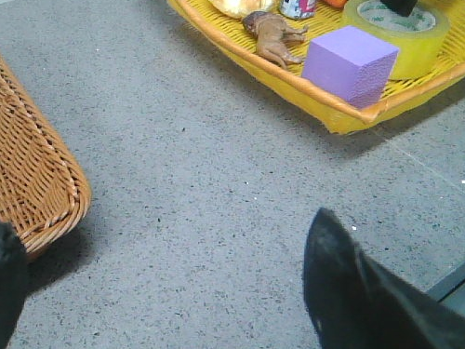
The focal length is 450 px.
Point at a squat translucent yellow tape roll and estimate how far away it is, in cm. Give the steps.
Position in the image: (418, 34)
Opposite edges: (343, 13), (437, 54)
Size in the image = √((437 - 343)² + (54 - 13)²) = 103 px
Real size ≈ 10.7 cm
Depth = focal length × real size / size in the image = 450 × 10.7 / 103 = 46.7 cm
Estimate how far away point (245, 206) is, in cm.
38.2
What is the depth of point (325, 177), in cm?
40.5
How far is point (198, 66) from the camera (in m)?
0.539
